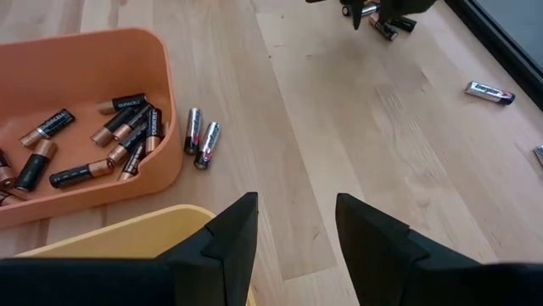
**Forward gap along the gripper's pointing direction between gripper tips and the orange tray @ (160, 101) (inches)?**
8.0 in.

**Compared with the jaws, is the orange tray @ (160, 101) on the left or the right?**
Left.

